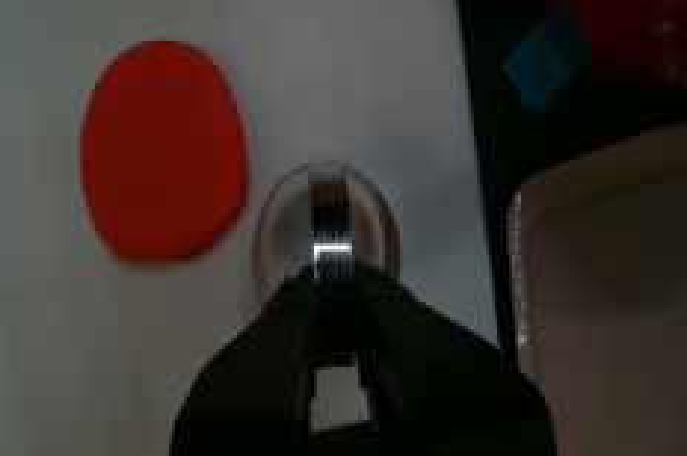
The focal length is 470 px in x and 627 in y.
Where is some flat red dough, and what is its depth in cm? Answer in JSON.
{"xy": [167, 149], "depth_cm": 21.8}
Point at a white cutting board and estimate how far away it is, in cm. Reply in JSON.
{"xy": [315, 1], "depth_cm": 21.7}
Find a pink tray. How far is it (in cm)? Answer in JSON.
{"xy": [608, 267], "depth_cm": 23.6}
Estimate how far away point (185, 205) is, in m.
0.22
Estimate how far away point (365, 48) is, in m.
0.22
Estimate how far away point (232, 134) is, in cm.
21.7
